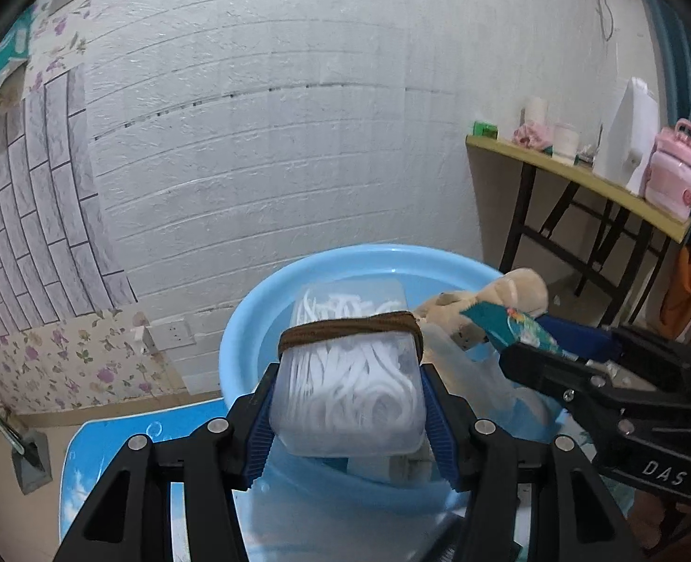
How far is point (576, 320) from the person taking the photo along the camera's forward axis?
3.482 feet

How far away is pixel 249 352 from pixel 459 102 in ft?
2.41

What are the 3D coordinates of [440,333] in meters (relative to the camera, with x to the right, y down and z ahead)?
(0.063, 0.035, 0.183)

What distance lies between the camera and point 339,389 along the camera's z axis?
0.316 feet

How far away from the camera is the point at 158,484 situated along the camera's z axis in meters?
0.05

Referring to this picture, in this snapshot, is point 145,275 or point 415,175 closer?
point 145,275

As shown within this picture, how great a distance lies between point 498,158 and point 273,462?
89.3cm

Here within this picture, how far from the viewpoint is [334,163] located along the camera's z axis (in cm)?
58.3

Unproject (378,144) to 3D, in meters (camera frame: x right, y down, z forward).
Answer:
(0.072, -0.307, 0.590)

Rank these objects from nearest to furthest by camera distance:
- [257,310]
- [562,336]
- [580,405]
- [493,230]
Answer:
[580,405], [562,336], [257,310], [493,230]

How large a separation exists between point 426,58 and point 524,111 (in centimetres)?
39.3

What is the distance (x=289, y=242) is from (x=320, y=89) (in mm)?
345

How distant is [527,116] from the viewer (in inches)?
23.98

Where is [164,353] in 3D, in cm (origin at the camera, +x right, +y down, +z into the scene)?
(-50.2, 19.4, 66.2)

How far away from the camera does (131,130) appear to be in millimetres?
385

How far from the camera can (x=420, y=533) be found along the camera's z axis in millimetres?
137

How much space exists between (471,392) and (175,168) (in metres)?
0.59

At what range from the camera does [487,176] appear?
28.83 inches

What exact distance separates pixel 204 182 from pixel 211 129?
4.25 inches

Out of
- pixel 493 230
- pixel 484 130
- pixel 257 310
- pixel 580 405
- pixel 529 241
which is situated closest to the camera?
pixel 580 405

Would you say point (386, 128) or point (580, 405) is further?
point (386, 128)

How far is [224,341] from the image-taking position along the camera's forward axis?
0.590 feet

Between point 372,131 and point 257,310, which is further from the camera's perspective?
point 372,131
